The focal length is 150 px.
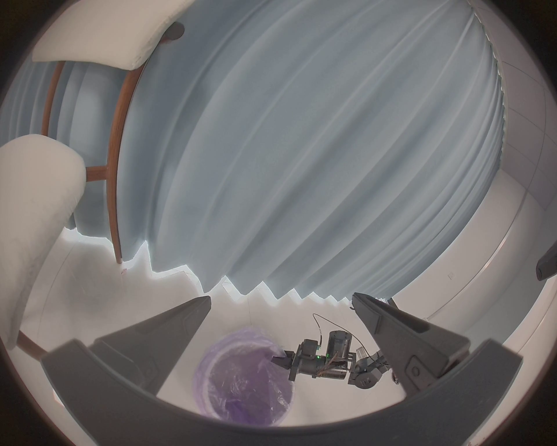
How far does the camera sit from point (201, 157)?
0.958 ft

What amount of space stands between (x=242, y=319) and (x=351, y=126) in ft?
2.671

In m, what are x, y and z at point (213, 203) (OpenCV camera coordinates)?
(-0.202, -0.062, 0.439)

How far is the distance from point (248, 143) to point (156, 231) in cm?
37.4

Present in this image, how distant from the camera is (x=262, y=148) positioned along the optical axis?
0.341 m

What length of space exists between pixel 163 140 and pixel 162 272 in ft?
1.625

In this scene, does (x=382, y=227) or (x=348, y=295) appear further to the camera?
(x=348, y=295)

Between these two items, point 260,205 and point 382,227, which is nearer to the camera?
point 260,205

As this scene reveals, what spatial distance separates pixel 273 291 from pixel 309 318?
0.996ft

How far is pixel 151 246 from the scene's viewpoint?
43.3 cm

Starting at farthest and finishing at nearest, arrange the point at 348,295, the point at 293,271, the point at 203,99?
the point at 348,295 > the point at 293,271 > the point at 203,99

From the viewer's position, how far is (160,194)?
353 millimetres

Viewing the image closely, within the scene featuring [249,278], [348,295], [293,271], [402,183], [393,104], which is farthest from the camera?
[348,295]

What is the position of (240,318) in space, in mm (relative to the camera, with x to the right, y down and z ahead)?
(-165, 415, 581)

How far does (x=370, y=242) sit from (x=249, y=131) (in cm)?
68.7

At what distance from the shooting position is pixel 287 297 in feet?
2.759

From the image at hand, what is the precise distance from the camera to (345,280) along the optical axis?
2.923 feet

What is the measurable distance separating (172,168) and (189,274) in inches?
18.47

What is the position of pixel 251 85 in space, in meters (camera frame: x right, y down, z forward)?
(-0.054, -0.276, 0.233)

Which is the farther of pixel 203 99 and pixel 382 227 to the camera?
pixel 382 227

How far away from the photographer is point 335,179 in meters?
0.400

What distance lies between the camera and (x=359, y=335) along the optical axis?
88.5cm

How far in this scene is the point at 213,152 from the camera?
305 mm
